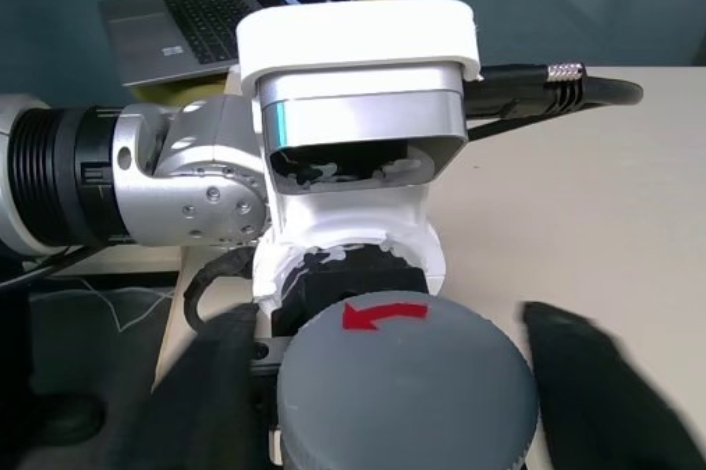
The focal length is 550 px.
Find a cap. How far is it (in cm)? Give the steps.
Position in the image: (407, 399)
Edges: (279, 408), (536, 408)
Span in pixels = 536 - 279 = 257 px
True span ≈ 5.1 cm
Depth = focal length × true span / span in pixels = 550 × 5.1 / 257 = 10.9 cm
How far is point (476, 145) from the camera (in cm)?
50.2
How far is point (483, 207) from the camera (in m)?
0.434
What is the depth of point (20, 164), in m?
0.216
